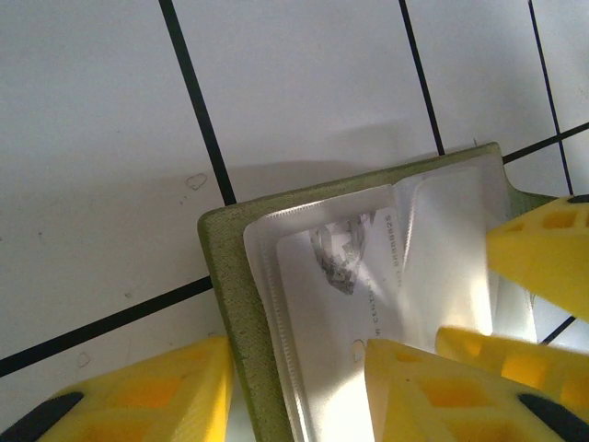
[INFO] the spot at pixel (444, 370) → the sleeved card at pixel (359, 276) length: 0.042 metres.
[INFO] the spread wallet at pixel (235, 304) → the spot at pixel (575, 416) length: 0.068 metres.
[INFO] the spot at pixel (477, 214) → the spot at pixel (63, 345) length: 0.152 metres.
[INFO] the spot at pixel (92, 62) → the spot at pixel (323, 426) length: 0.118 metres.
